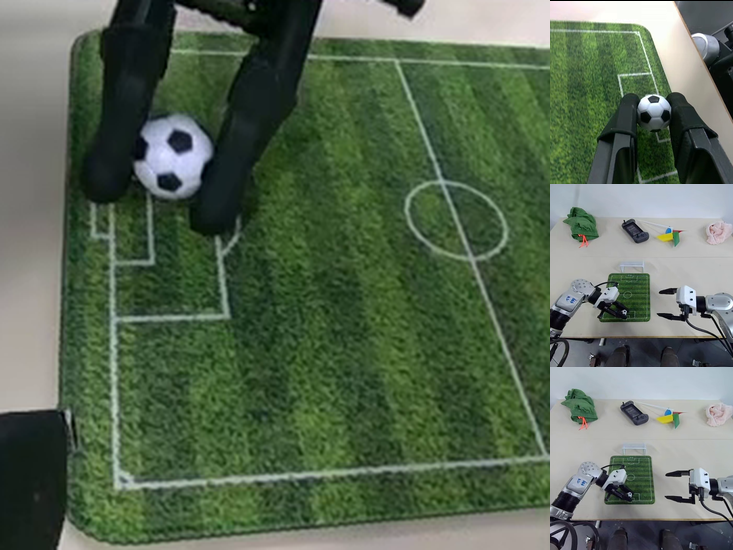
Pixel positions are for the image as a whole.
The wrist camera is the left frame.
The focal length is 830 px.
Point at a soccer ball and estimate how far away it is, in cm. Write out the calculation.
Location: (174, 157)
Edges: (164, 200), (182, 116)
Apparent span = √((182 − 164)² + (200 − 116)²) = 86 px
Physical span ≈ 2.4 cm
Distance = focal length × physical span / apparent span = 830 × 2.4 / 86 = 23.2 cm
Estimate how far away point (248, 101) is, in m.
0.226
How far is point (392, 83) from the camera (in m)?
0.307
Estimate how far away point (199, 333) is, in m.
0.219
